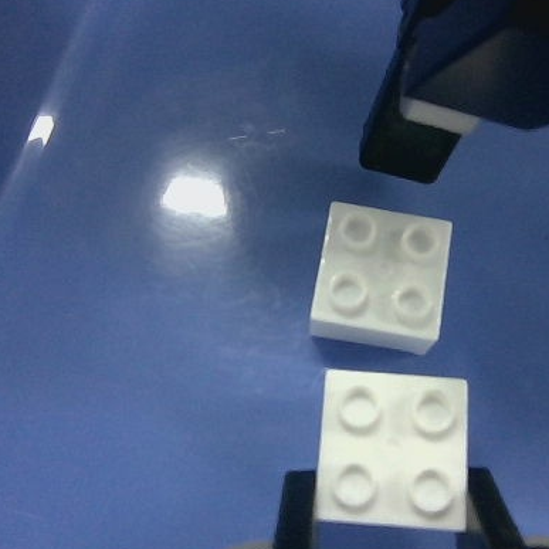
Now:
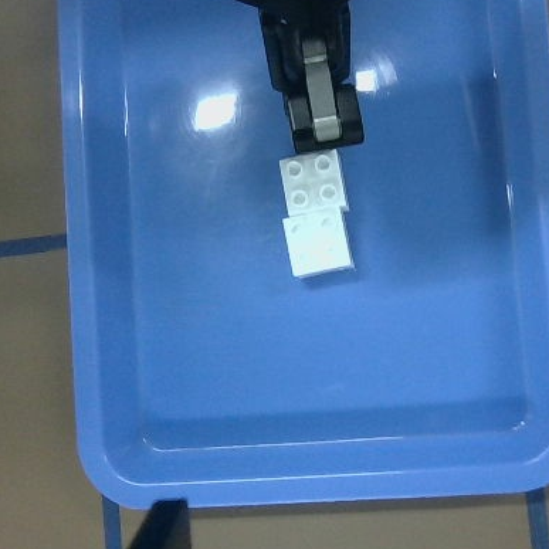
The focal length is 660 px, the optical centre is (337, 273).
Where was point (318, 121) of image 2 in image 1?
moved
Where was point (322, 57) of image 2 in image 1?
moved
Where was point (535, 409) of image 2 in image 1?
out of view
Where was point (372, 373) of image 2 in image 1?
out of view
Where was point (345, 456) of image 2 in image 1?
out of view
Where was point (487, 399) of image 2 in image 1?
out of view
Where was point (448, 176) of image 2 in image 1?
out of view
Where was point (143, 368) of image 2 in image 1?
out of view
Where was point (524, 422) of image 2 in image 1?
out of view
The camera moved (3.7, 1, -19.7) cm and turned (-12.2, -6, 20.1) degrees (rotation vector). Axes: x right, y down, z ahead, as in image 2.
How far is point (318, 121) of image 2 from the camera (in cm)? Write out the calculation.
Same point in image 1: it moved, so can't triangulate
Depth by eye ≈ 25.6 cm
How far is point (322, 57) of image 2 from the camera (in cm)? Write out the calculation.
Same point in image 1: it moved, so can't triangulate
Depth by eye ≈ 26.3 cm
